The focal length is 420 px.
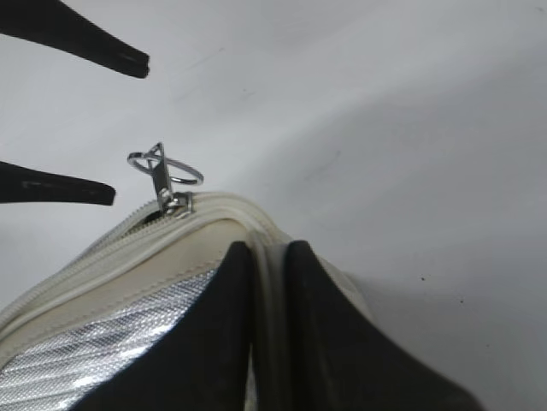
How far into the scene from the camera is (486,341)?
197 millimetres

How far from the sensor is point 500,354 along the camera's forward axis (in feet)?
0.633

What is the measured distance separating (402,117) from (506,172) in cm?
6.5

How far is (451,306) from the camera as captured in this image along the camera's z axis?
0.208 meters

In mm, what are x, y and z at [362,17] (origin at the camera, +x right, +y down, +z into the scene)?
(61, -120, 294)

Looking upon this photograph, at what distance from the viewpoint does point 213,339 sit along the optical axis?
0.241 feet

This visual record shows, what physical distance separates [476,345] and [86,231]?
275mm

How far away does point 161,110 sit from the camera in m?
0.341

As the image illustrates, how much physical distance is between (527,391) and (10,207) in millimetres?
399

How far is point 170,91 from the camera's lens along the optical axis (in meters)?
0.346

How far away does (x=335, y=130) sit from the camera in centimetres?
27.0

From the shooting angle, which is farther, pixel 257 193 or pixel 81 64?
pixel 81 64

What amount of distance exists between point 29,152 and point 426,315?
36.6 centimetres

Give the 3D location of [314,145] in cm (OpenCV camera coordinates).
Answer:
(2.6, -2.9, 27.2)

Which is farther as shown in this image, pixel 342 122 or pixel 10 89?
pixel 10 89

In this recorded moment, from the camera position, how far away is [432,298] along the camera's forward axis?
0.698 feet
